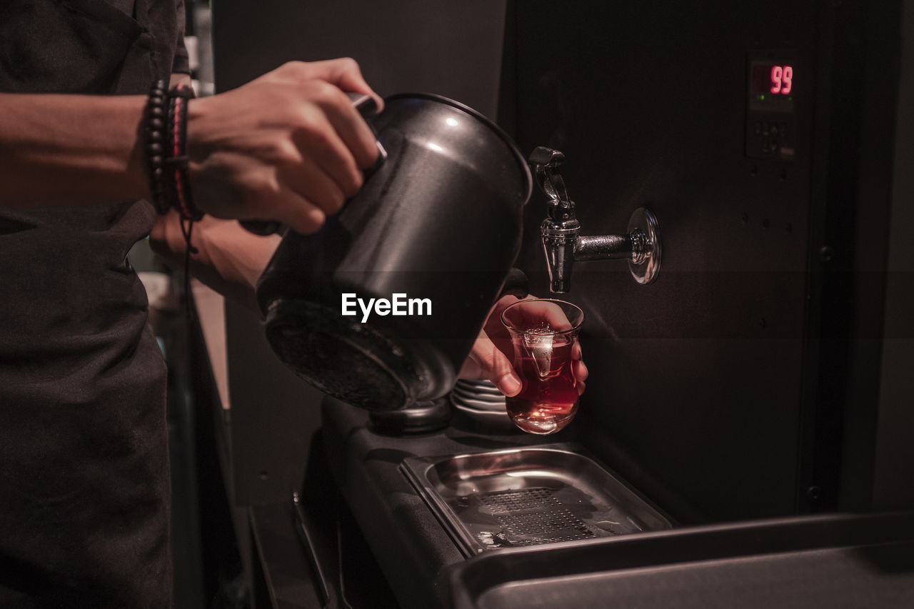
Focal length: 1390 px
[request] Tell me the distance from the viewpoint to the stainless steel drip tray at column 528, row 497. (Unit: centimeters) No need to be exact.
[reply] 110 centimeters
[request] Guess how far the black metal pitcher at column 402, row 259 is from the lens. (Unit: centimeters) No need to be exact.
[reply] 70 centimeters
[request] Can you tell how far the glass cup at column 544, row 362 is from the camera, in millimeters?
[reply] 964 millimeters
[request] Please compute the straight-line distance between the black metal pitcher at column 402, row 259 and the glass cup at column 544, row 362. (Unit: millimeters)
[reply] 281 millimeters
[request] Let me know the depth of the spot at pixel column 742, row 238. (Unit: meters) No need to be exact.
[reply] 0.91 meters
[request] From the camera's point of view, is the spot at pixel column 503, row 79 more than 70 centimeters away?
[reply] Yes
